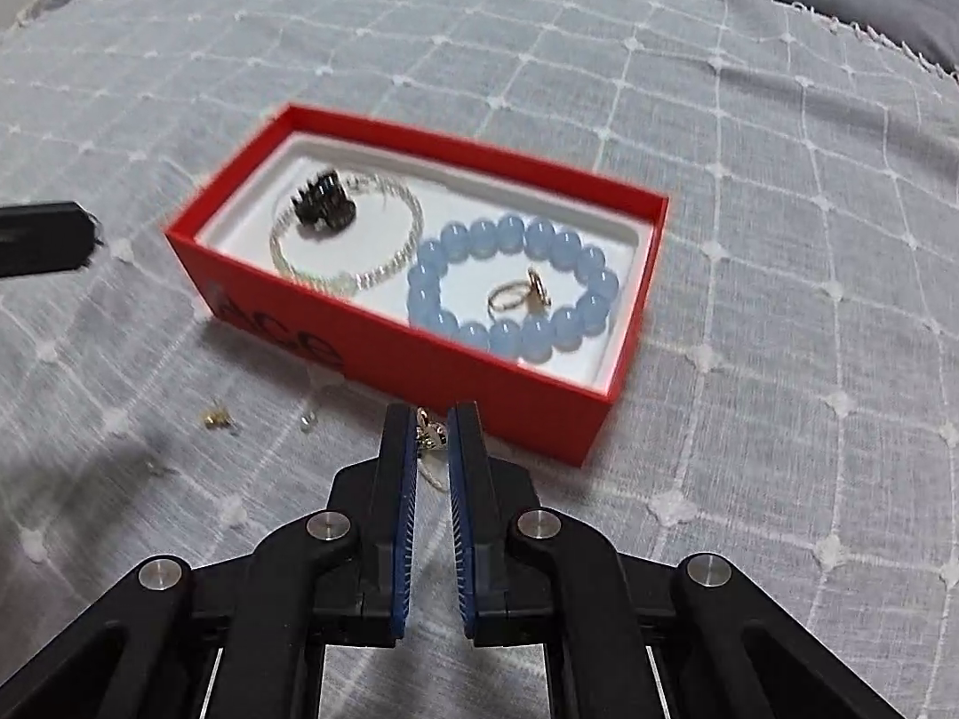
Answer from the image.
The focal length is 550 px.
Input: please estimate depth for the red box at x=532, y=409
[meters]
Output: I'd say 0.167 m.
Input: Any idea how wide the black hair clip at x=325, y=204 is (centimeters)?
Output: About 2.3 cm, judging by the image.
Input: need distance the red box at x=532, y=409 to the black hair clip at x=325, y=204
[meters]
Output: They're about 0.118 m apart.
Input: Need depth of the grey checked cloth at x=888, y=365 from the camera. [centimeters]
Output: 19.7 cm from the camera.
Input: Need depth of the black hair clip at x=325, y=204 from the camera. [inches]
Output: It's 8.7 in away.
